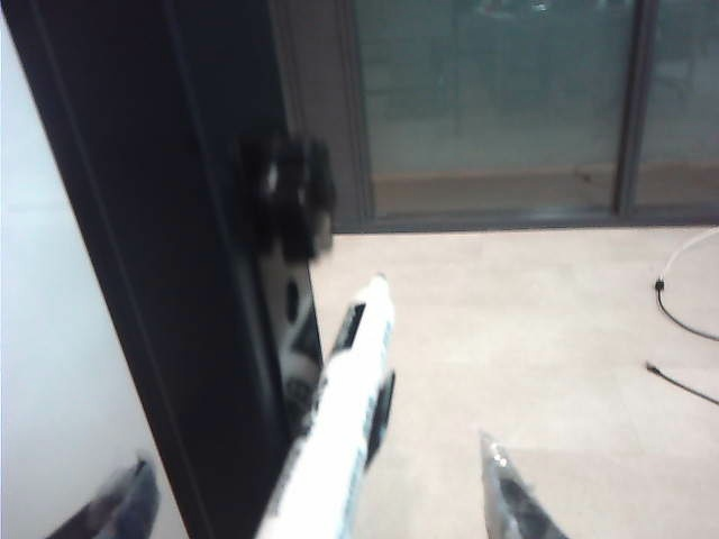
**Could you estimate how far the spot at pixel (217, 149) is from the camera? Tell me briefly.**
Depth: 0.07 meters.

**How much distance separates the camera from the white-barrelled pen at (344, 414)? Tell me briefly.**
Its depth is about 0.10 meters.

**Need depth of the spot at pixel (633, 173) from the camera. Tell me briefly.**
It's about 2.11 meters away.

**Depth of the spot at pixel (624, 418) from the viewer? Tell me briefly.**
Its depth is about 1.24 meters.

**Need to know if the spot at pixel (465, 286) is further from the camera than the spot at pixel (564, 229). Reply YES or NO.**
NO.

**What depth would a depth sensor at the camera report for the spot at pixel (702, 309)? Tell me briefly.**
1.63 meters or so.

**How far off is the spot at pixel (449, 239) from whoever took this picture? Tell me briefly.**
Maybe 2.26 meters.

